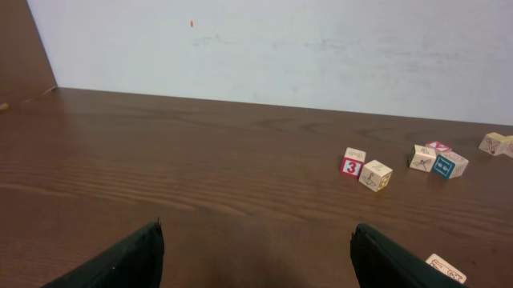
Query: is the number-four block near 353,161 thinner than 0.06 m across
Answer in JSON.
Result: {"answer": true}
